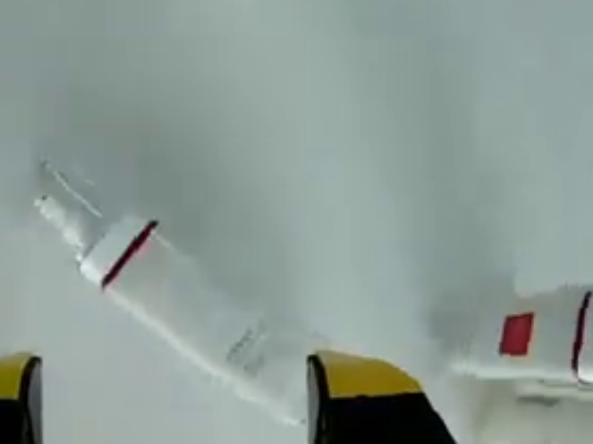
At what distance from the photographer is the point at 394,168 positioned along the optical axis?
20.2cm

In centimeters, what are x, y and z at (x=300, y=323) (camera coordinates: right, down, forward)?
(0.3, 4.0, 17.3)

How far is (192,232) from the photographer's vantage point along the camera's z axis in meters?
0.163

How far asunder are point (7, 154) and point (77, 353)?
8.0 cm

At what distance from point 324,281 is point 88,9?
0.152 meters

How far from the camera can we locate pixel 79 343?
14.2 cm

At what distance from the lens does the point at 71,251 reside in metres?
0.145

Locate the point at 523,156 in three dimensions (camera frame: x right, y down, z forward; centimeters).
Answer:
(13.7, -3.3, 24.1)

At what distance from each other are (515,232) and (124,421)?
0.682 feet

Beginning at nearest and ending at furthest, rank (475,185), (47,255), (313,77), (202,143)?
(47,255)
(202,143)
(313,77)
(475,185)

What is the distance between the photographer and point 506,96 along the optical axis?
0.804 ft

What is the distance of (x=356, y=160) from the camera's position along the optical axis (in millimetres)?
195

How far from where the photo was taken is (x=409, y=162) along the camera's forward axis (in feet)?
0.676

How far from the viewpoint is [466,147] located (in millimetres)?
222

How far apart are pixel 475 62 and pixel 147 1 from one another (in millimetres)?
185

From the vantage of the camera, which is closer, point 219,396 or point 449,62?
point 219,396

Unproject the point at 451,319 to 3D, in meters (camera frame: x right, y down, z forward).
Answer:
(0.075, 0.047, 0.202)

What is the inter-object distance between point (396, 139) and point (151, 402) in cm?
15.3

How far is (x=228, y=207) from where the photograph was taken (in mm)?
170

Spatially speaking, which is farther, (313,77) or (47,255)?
(313,77)

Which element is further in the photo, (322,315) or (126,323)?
(322,315)

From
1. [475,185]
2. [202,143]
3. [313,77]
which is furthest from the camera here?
[475,185]

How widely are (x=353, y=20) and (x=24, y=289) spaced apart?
0.194 metres
